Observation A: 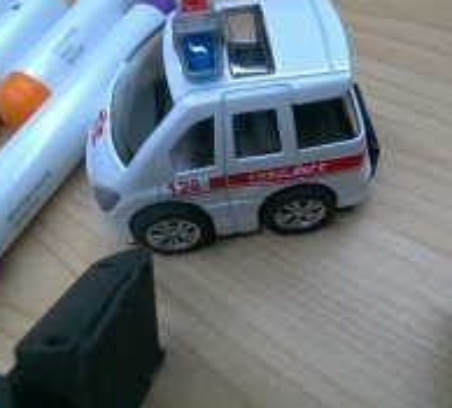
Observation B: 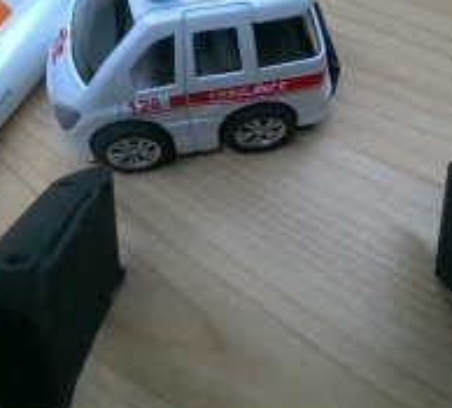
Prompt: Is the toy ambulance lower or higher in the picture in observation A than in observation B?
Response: lower

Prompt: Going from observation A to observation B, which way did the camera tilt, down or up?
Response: down

